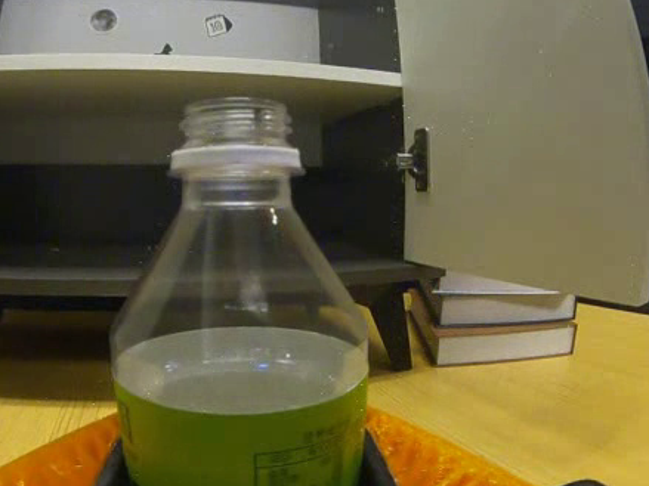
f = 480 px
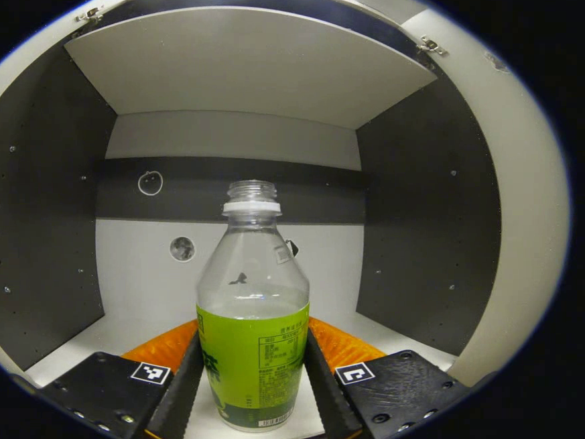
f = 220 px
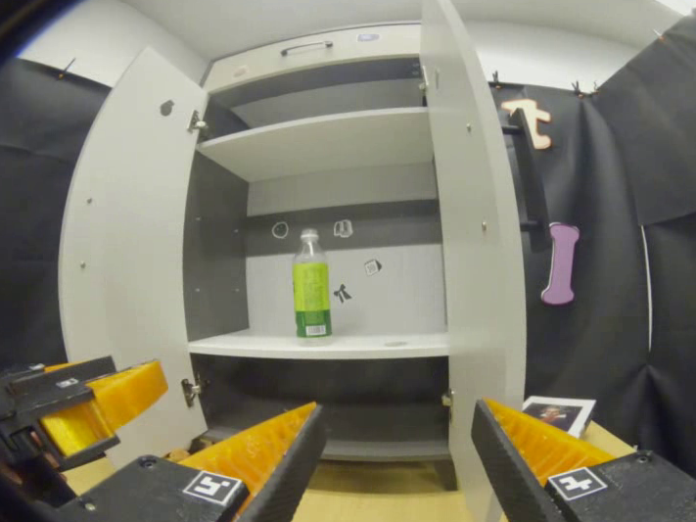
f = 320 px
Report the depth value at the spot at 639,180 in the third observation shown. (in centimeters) Close to 70.3 centimetres.
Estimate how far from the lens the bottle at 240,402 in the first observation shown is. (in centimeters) 9.3 centimetres from the camera.
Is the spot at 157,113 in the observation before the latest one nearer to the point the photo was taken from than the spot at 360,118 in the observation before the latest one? Yes
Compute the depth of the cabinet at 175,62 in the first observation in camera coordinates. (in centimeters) 34.2 centimetres, roughly.
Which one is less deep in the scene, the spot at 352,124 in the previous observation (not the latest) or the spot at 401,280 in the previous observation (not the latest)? The spot at 401,280 in the previous observation (not the latest), I think.
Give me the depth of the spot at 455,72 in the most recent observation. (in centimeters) Around 24.8 centimetres.
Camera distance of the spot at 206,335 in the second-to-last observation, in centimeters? Approximately 9.1 centimetres.
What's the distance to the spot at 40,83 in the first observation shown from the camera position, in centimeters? Approximately 34.1 centimetres.
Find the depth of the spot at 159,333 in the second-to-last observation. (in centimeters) Around 24.9 centimetres.
